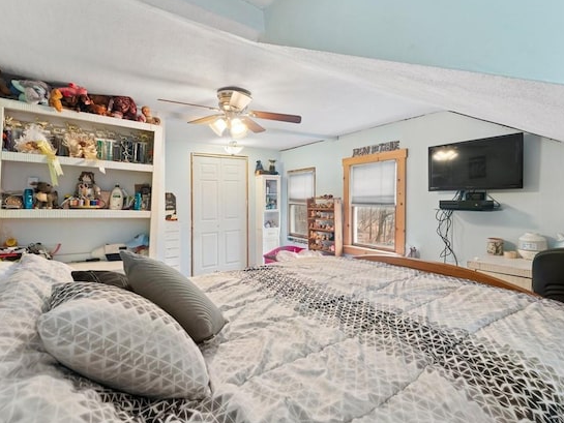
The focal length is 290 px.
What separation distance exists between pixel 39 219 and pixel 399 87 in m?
2.99

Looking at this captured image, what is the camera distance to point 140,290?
1.04m

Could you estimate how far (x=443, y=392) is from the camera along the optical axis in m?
0.78

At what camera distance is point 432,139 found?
3279mm

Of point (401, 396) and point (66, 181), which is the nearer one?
point (401, 396)

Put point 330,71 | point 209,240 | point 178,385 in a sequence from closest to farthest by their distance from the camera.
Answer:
point 178,385
point 330,71
point 209,240

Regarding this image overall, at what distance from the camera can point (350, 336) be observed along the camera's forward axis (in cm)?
109

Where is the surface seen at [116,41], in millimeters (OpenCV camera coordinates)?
(-1026, -1052, 1757)

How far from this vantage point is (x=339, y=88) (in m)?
2.51

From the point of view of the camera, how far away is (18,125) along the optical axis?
7.50 ft

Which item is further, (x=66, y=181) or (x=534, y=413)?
(x=66, y=181)

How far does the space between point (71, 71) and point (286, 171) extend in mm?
3764

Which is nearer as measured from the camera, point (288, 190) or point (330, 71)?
point (330, 71)

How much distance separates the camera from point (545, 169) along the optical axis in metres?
2.53

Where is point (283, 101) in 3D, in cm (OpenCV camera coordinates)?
(1, -109, 283)

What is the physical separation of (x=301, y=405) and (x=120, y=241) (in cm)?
264

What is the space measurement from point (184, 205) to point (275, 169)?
1877 mm

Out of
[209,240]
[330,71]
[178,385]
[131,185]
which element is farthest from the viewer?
[209,240]

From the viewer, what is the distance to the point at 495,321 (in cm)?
120

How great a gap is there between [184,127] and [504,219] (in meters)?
3.77

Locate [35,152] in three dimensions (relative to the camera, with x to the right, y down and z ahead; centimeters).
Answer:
(-196, -47, 226)

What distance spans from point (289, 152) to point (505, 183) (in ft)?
11.4

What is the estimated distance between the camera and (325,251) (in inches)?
176
